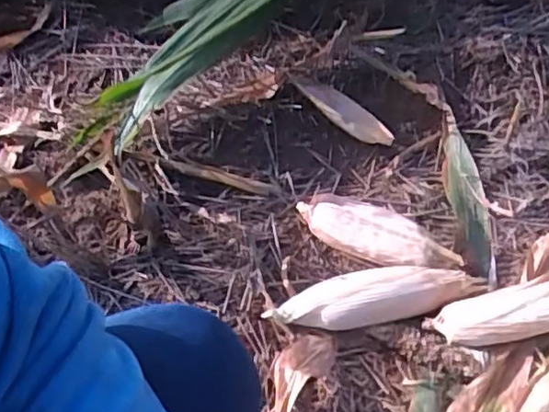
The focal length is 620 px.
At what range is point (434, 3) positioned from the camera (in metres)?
1.423

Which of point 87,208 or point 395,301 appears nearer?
point 395,301

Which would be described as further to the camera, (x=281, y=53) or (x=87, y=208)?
(x=281, y=53)

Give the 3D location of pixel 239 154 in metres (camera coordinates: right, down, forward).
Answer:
(-0.064, -0.095, 1.140)

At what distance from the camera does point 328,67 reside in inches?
49.05

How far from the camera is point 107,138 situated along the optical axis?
871mm

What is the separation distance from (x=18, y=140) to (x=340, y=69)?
643 mm

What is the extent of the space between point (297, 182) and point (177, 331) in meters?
0.716

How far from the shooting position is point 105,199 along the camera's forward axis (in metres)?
1.087

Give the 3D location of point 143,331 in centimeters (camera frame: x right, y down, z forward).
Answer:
(-8.2, 7.8, 39.1)

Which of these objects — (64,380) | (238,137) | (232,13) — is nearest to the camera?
(64,380)

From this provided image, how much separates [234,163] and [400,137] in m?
0.327

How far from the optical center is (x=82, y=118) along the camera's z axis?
1.212m

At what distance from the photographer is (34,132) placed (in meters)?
1.148

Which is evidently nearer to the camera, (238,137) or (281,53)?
(238,137)

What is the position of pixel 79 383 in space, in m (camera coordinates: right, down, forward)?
(-0.094, 0.085, 0.300)

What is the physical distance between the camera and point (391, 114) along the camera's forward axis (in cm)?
119.2

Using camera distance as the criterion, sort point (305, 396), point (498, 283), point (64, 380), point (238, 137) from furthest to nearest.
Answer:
1. point (238, 137)
2. point (498, 283)
3. point (305, 396)
4. point (64, 380)

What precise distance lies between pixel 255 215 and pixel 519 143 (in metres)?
0.483

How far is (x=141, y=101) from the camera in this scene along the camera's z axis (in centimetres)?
107.8

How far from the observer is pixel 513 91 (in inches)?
47.22

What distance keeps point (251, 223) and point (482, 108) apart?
0.510 m

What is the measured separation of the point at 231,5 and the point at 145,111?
0.364 metres
